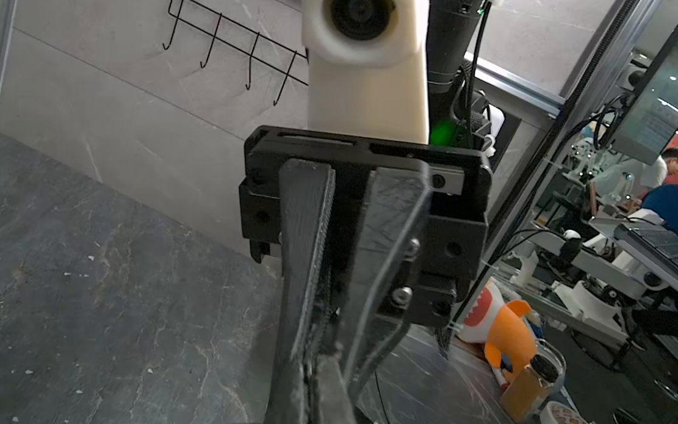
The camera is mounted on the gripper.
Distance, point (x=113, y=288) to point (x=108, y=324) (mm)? 63 millimetres.
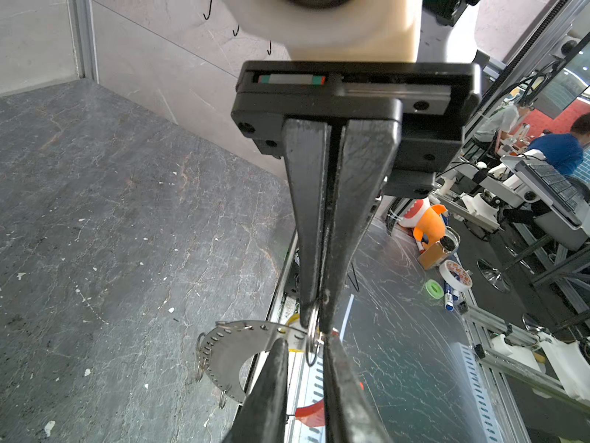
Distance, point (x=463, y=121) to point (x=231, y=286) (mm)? 452 millimetres.
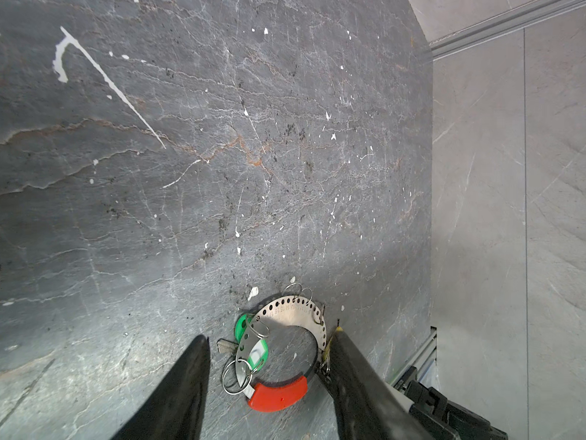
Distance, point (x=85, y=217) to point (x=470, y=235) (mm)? 806 millimetres.
